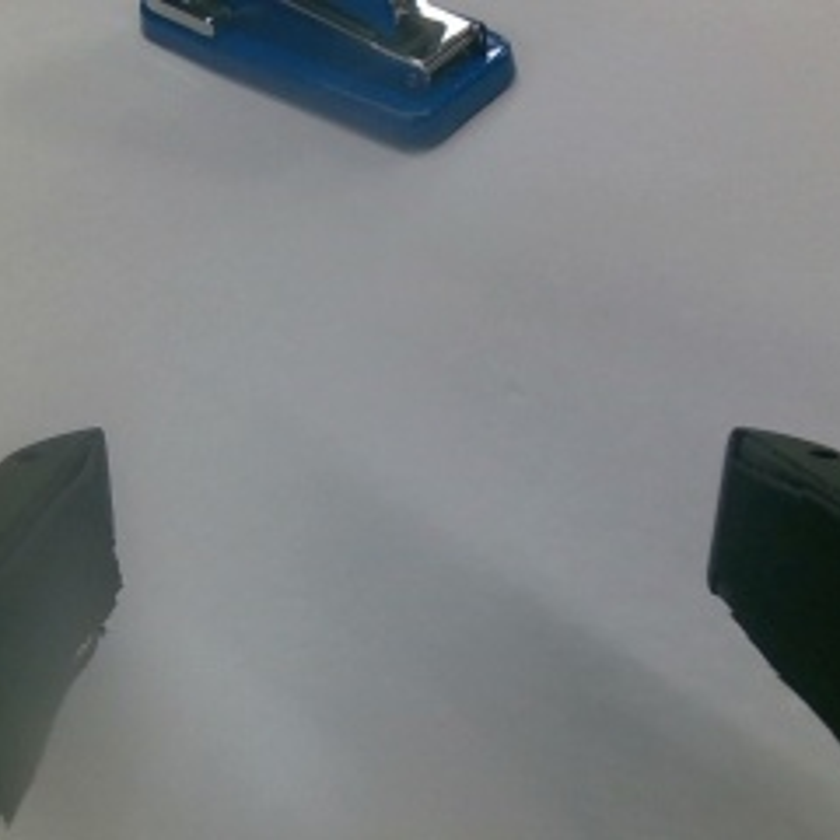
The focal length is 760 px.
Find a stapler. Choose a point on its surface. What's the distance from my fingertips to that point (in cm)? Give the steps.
Where the fingertips would meet: at (401, 463), depth ~ 11.2 cm
Stapler: at (390, 64), depth ~ 21.0 cm
Ahead = object depth - fingertip depth = 21.0 - 11.2 = 9.8 cm
Right of the fingertips ~ 0.5 cm
Down from the fingertips ~ -10.5 cm
Total distance = sqrt(ahead**2 + right**2 + down**2) = sqrt(9.8**2 + 0.5**2 + (-10.5)**2) = 14.4 cm
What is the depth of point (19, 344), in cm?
19.4
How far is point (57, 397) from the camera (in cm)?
18.2
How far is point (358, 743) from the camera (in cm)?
13.1
